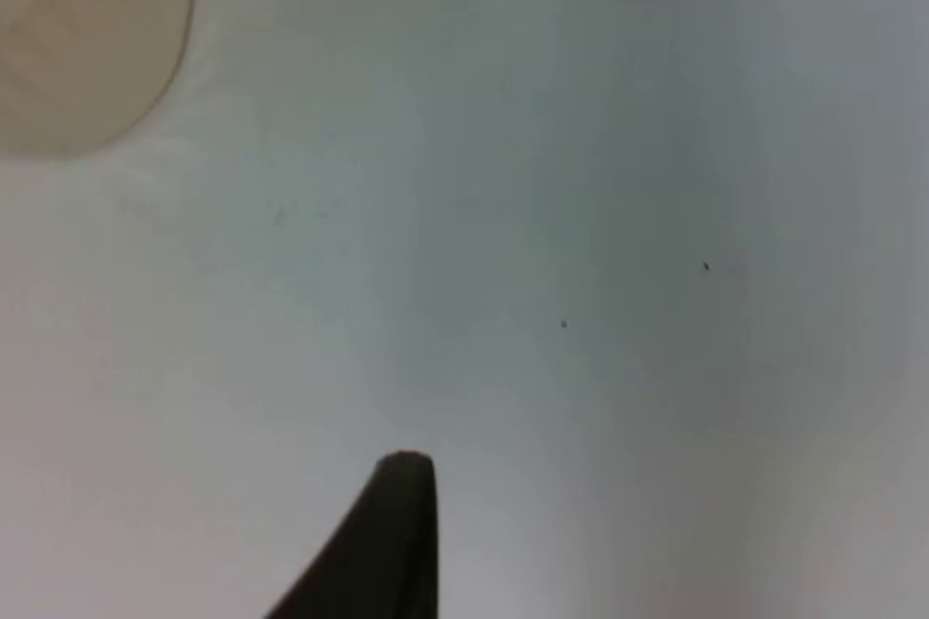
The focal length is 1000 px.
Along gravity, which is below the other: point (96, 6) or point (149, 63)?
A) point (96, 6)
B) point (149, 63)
B)
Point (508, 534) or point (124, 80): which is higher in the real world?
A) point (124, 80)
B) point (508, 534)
A)
